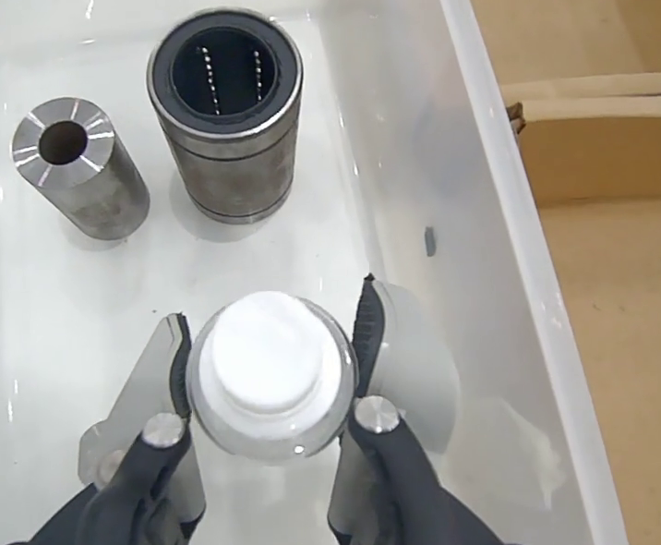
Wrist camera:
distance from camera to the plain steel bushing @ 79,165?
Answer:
15.3 cm
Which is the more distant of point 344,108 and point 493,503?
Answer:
point 344,108
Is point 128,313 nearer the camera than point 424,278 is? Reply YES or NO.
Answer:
NO
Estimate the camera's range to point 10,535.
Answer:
15.7 cm
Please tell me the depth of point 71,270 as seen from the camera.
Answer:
19.2 cm
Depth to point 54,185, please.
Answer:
15.1 cm
